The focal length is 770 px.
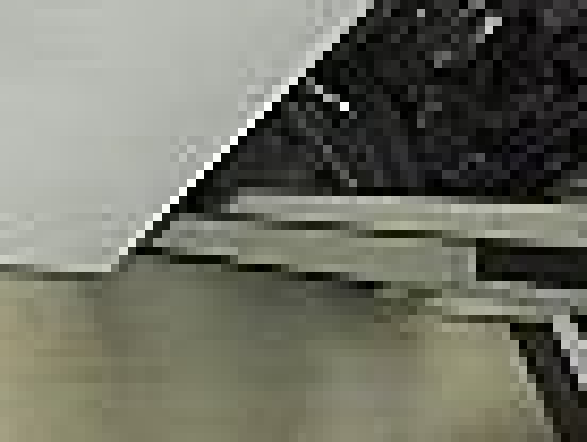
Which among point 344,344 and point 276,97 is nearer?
point 276,97

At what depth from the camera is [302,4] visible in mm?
650

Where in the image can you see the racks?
(548, 38)

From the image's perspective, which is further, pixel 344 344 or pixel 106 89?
pixel 344 344

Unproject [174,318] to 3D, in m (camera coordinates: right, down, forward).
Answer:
(-0.174, 0.147, 1.187)

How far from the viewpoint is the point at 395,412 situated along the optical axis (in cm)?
137.5

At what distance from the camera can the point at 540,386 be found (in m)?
1.762

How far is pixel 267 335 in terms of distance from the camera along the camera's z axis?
1.288 m

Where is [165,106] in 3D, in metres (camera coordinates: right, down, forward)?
(-0.111, -0.102, 0.723)

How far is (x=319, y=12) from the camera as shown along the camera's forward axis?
661mm

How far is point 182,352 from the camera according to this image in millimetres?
1160

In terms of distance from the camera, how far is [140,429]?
3.427 ft

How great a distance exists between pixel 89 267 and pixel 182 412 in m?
0.305

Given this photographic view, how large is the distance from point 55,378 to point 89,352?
6.6 cm

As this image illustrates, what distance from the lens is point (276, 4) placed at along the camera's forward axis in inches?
25.38

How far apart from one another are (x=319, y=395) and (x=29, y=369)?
18.48 inches

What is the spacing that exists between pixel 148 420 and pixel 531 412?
3.144 feet
